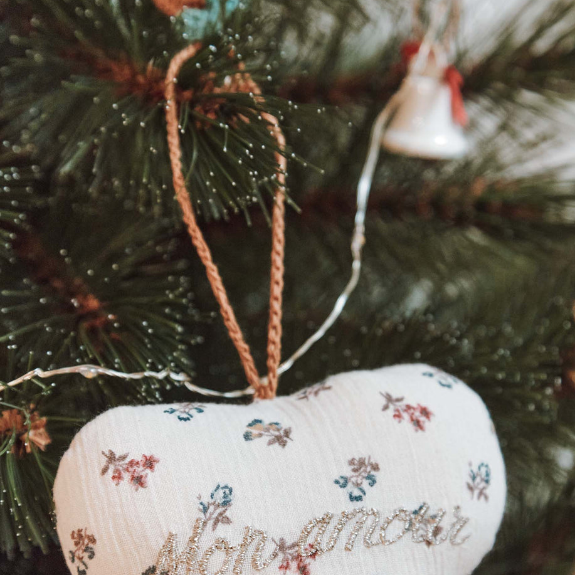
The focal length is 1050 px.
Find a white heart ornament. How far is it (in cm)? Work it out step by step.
Pixel: (286, 526)
Edge pixels: (67, 556), (504, 492)
Size in the image = √((504 - 67)² + (556 - 492)²) = 442 px
Physical size ≈ 10.1 cm
Distance from the camera = focal length · physical size / size in the image = 1050 · 10.1 / 442 = 24.0 cm
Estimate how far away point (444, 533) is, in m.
0.25
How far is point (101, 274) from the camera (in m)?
0.26
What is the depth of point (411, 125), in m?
0.30
